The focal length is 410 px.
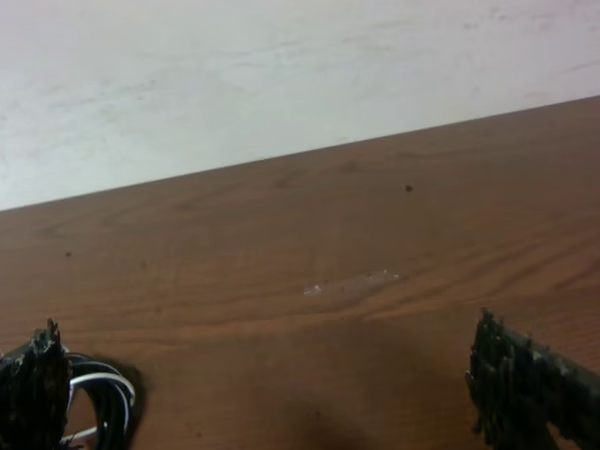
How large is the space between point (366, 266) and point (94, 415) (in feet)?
0.822

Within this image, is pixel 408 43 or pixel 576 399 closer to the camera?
pixel 576 399

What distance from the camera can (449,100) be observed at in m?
0.601

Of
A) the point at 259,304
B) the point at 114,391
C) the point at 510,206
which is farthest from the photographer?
the point at 510,206

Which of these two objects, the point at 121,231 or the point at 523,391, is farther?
the point at 121,231

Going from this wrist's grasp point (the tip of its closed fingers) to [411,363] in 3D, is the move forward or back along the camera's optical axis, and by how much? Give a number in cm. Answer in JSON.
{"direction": "forward", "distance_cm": 19.1}

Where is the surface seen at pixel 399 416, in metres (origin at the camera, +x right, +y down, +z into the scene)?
(0.060, 0.117, 0.254)

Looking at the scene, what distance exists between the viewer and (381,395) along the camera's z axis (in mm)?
268

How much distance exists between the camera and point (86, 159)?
0.574 meters

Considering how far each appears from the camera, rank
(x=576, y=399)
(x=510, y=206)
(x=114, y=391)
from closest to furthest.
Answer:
(x=576, y=399)
(x=114, y=391)
(x=510, y=206)

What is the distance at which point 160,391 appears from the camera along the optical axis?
0.954 feet

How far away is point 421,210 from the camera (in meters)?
0.439

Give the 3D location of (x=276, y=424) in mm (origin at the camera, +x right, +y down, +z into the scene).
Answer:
(-15, 128, 259)

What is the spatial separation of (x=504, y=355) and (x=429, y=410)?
0.192 metres

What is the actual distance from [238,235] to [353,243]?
0.128m

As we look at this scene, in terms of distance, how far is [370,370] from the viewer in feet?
0.935

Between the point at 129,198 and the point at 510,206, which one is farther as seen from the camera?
the point at 129,198

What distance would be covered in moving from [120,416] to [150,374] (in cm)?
4.2

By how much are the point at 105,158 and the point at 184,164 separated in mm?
117

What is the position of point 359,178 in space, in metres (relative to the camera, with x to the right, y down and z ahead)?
(0.073, -0.059, 0.521)

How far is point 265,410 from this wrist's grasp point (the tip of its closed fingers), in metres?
0.196

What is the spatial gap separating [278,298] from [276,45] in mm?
347

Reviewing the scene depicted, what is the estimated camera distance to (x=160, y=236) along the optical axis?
473 mm

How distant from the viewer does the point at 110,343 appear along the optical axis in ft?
1.114

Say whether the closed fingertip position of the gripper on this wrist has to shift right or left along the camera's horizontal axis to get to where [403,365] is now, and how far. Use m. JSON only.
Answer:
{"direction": "right", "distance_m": 0.079}

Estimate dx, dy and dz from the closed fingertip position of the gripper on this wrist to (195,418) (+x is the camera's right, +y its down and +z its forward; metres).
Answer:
(-0.061, 0.097, 0.175)

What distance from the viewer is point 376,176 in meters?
0.514
